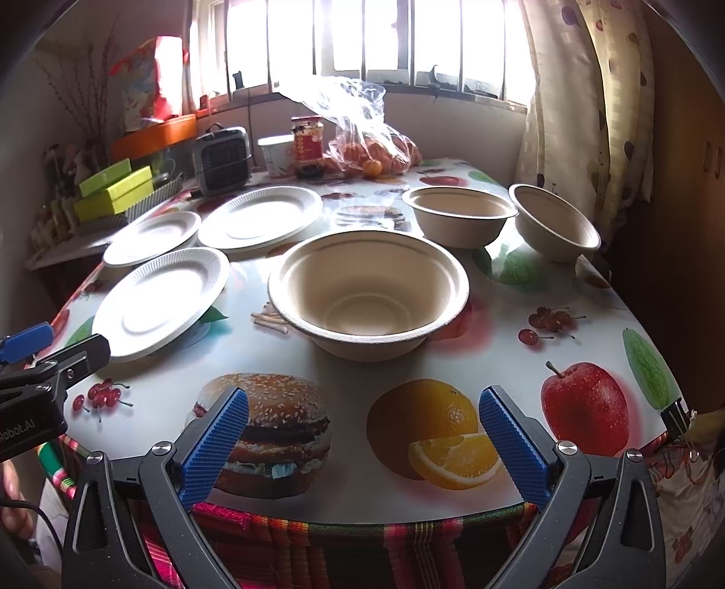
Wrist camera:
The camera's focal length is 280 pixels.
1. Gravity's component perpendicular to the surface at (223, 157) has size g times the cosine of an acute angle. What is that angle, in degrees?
89 degrees
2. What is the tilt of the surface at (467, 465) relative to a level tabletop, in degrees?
0 degrees
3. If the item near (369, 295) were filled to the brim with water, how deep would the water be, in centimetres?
5 centimeters
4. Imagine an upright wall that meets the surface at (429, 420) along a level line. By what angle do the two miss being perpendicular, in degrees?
1 degree
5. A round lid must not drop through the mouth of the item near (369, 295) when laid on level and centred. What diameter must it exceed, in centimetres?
12 centimeters
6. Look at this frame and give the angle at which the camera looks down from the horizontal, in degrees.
39 degrees
